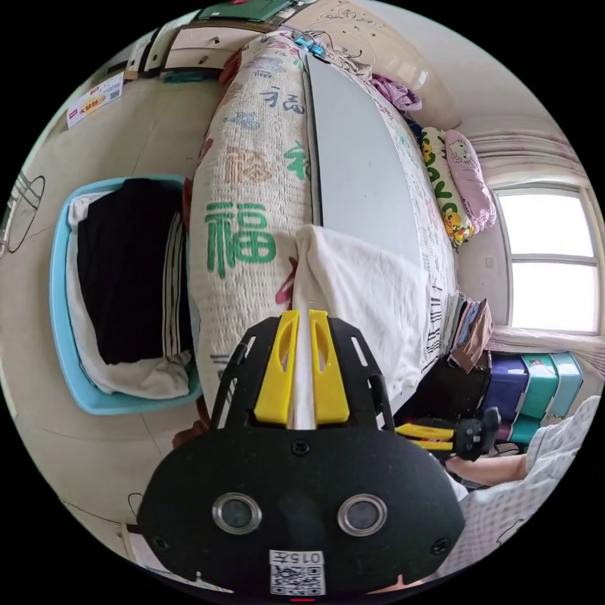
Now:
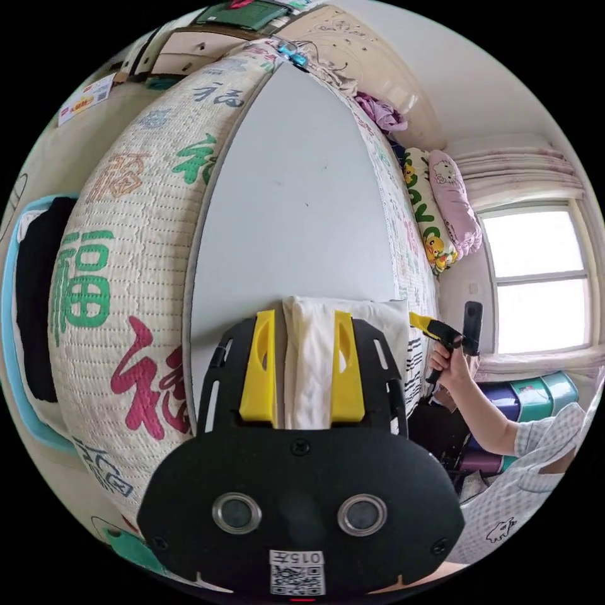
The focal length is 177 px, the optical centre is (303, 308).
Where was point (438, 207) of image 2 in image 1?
[455, 184]
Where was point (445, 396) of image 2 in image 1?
[462, 354]
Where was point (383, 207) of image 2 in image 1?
[408, 189]
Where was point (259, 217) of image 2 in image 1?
[345, 205]
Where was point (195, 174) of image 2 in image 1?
[302, 173]
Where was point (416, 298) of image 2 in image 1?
[436, 265]
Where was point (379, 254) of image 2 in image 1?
[407, 228]
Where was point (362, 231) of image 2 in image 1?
[396, 211]
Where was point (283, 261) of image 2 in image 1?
[359, 232]
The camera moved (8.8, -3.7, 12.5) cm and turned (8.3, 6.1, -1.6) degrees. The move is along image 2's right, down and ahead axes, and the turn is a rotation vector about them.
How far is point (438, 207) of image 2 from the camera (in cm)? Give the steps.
In image 1: (455, 184)
Lens distortion: too large to triangulate
Estimated depth ≈ 78.6 cm
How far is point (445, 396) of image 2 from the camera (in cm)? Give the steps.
In image 1: (462, 354)
Lens distortion: too large to triangulate
Estimated depth ≈ 57.9 cm
